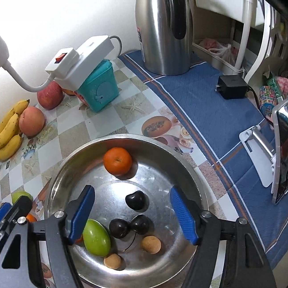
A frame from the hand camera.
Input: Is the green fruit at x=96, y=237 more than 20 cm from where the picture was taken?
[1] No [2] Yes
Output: [1]
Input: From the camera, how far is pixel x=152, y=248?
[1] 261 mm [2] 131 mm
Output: [2]
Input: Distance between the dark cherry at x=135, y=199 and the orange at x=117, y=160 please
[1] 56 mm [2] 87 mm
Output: [1]
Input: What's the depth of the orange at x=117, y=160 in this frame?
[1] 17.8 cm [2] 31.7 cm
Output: [1]
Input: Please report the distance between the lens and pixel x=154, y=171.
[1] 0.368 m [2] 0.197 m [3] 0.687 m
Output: [2]
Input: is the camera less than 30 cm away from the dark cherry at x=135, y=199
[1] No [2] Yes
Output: [2]
